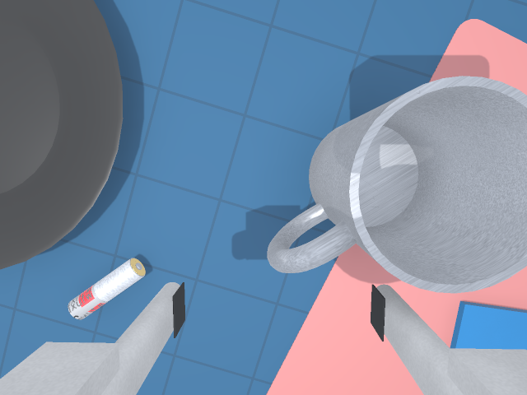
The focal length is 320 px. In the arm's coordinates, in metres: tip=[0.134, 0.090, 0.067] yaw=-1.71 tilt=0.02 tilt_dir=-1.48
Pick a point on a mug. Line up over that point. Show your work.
Mug: at (423, 188)
Spot straight below the gripper: (273, 257)
Gap right in the picture ≈ 0.088 m
Gap up in the picture ≈ 0.047 m
Picture right, in the arm's axes = (cos(yaw), sin(yaw)) = (cos(-1.71), sin(-1.71)) = (-0.139, -0.990)
Picture up, in the arm's axes = (-sin(yaw), cos(yaw)) = (0.990, -0.139)
Move = gap right × picture right + gap up × picture up = 0.088 × (-0.139, -0.990) + 0.047 × (0.990, -0.139) = (0.034, -0.094) m
Target = tip + move = (0.134, 0.090) + (0.034, -0.094) = (0.168, -0.004) m
Length of the move = √(0.034² + (-0.094)²) = 0.100 m
Lined up to begin with (within 0.02 m)? 0.100 ≥ 0.02, so no
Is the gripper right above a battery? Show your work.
Battery: at (106, 289)
Spot straight below the gripper: (273, 257)
Gap right in the picture ≈ -0.105 m
Gap up in the picture ≈ -0.017 m
Picture right, in the arm's axes = (cos(yaw), sin(yaw)) = (cos(-1.71), sin(-1.71)) = (-0.139, -0.990)
Picture up, in the arm's axes = (-sin(yaw), cos(yaw)) = (0.990, -0.139)
Move = gap right × picture right + gap up × picture up = -0.105 × (-0.139, -0.990) + (-0.017) × (0.990, -0.139) = (-0.002, 0.106) m
Target = tip + move = (0.134, 0.090) + (-0.002, 0.106) = (0.132, 0.196) m
Length of the move = √((-0.002)² + 0.106²) = 0.106 m
Lined up (within 0.02 m)? 0.106 ≥ 0.02, so no
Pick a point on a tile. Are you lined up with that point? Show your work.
Tile: at (489, 327)
Spot straight below the gripper: (273, 257)
Gap right in the picture ≈ 0.139 m
Gap up in the picture ≈ -0.044 m
Picture right, in the arm's axes = (cos(yaw), sin(yaw)) = (cos(-1.71), sin(-1.71)) = (-0.139, -0.990)
Picture up, in the arm's axes = (-sin(yaw), cos(yaw)) = (0.990, -0.139)
Move = gap right × picture right + gap up × picture up = 0.139 × (-0.139, -0.990) + (-0.044) × (0.990, -0.139) = (-0.063, -0.131) m
Target = tip + move = (0.134, 0.090) + (-0.063, -0.131) = (0.071, -0.041) m
Length of the move = √((-0.063)² + (-0.131)²) = 0.145 m
Lined up (within 0.02 m)? 0.145 ≥ 0.02, so no
